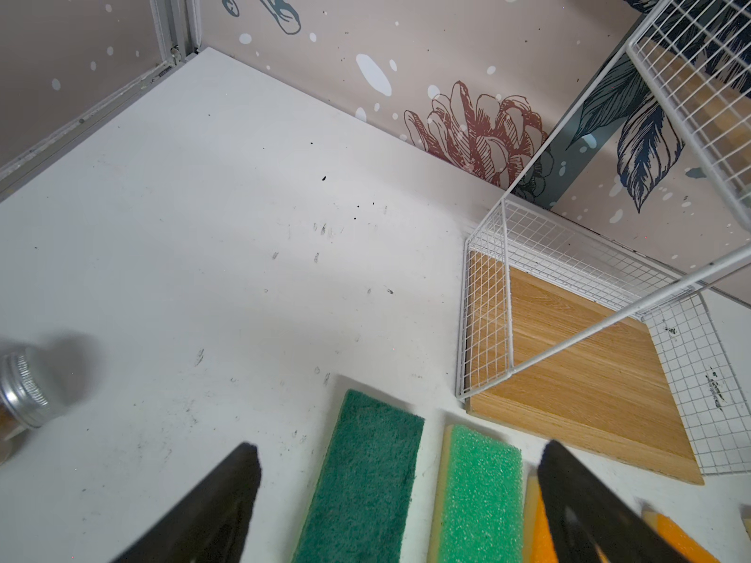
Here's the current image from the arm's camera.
Q: In the camera image, which one lacks the other on its right side: the metal cap located at column 28, row 385 or the dark green sponge located at column 353, row 528?
A: the dark green sponge
Q: A person stands opposite the camera, facing it. Is 'reach right from the metal cap located at column 28, row 385' the right advice for getting the light green sponge located at column 478, row 517?
A: no
Q: For someone facing the camera, would it be right to tell them the light green sponge located at column 478, row 517 is on their right compared to the dark green sponge located at column 353, row 528?
A: no
